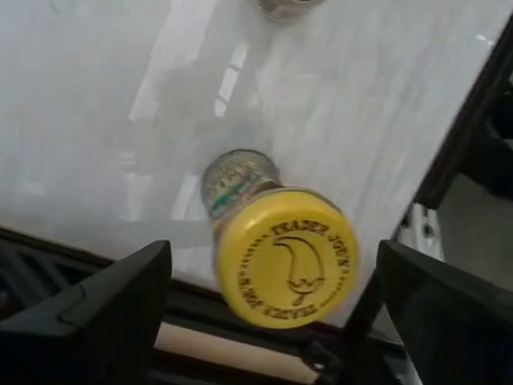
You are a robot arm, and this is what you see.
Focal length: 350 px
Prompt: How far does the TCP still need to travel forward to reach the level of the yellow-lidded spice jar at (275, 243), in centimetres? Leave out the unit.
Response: 0.7

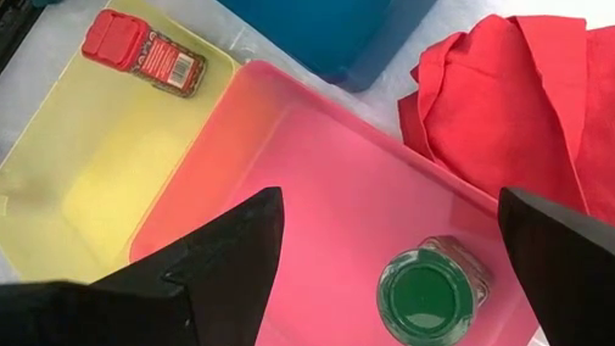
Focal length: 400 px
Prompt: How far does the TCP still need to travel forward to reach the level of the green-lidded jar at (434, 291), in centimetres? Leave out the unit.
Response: 4.5

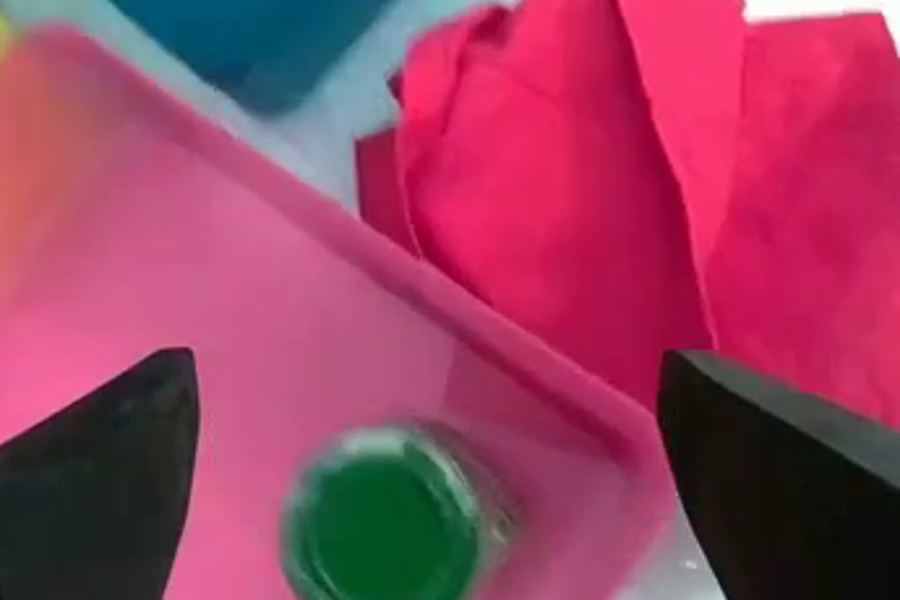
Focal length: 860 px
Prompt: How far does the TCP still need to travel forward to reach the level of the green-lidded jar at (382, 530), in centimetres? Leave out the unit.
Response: 5.0

